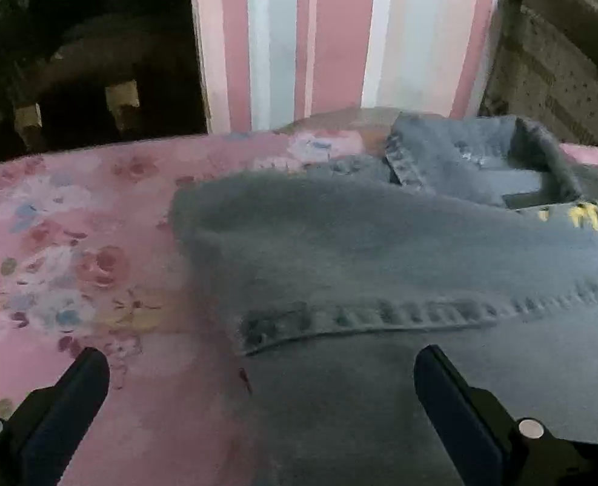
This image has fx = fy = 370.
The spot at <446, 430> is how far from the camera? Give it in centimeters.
8.7 cm.
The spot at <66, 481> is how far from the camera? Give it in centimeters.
11.1 cm.
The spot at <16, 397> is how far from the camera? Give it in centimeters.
13.2 cm.
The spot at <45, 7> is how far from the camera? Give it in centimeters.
25.5 cm.
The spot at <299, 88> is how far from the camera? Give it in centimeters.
73.6 cm.
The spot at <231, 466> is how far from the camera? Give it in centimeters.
12.8 cm.
